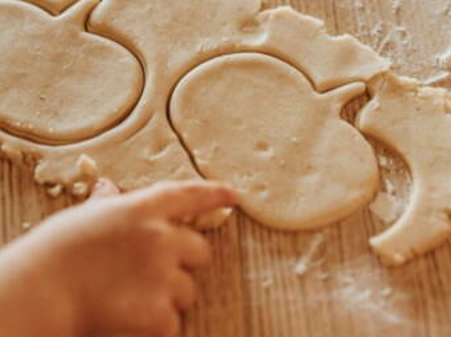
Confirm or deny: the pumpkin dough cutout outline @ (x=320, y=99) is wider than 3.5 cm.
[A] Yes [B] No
[A]
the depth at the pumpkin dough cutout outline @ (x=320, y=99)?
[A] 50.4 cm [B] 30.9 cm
[A]
